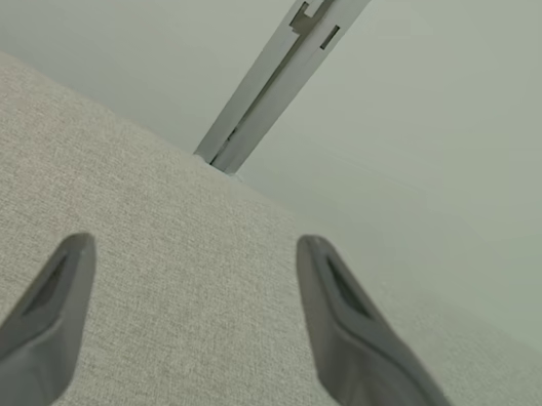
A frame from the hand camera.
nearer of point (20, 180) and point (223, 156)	point (20, 180)
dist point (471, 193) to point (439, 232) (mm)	84
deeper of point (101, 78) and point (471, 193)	point (471, 193)
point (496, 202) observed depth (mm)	891
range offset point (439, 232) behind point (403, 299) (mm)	425
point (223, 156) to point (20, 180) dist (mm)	523
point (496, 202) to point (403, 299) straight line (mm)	479
